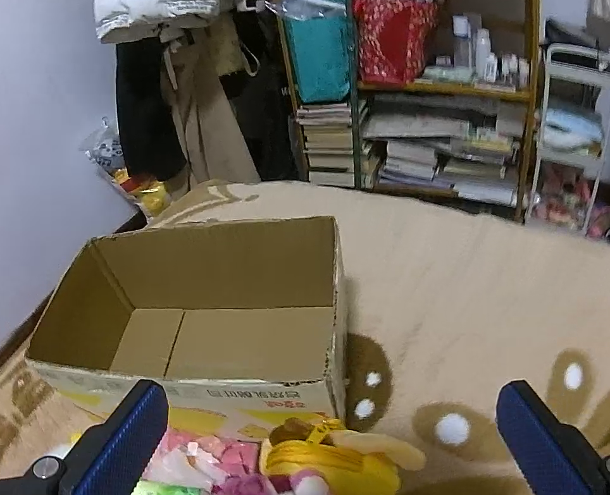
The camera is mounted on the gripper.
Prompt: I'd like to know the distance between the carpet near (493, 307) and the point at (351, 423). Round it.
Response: Approximately 0.18 metres.

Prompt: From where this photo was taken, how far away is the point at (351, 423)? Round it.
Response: Approximately 0.29 metres.

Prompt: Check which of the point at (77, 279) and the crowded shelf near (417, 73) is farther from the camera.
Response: The crowded shelf near (417, 73).

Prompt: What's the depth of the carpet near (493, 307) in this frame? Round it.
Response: Approximately 0.35 metres.

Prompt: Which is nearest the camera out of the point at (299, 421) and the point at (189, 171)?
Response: The point at (299, 421).

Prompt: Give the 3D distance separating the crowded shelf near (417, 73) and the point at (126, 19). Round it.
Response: Approximately 0.74 metres.

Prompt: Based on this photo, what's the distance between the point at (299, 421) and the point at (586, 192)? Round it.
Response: Approximately 1.25 metres.

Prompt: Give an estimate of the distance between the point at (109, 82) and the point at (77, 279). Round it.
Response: Approximately 1.10 metres.

